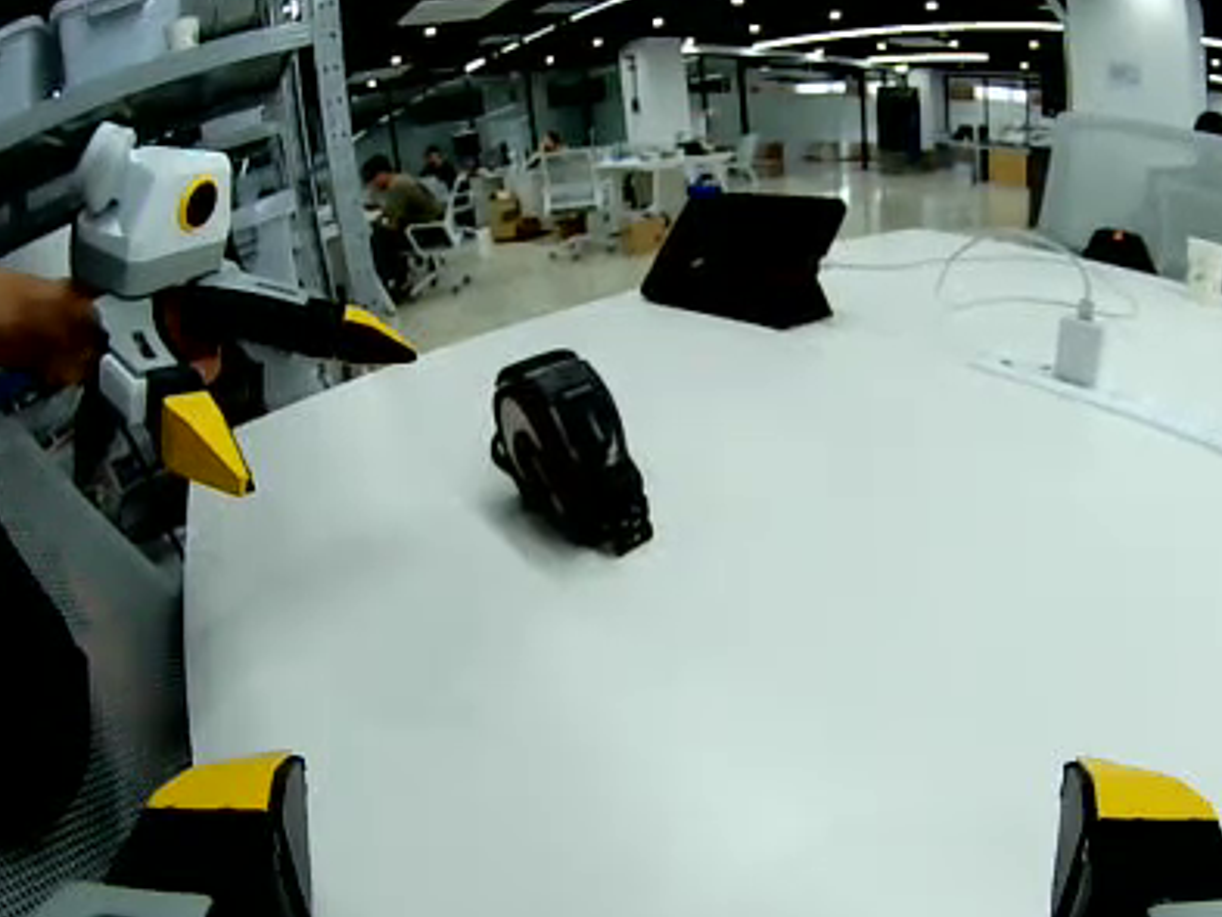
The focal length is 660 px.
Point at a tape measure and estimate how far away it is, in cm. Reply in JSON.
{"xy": [570, 449], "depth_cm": 31.0}
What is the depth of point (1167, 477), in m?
0.334
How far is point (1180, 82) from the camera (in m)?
3.348
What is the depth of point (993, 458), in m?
0.373
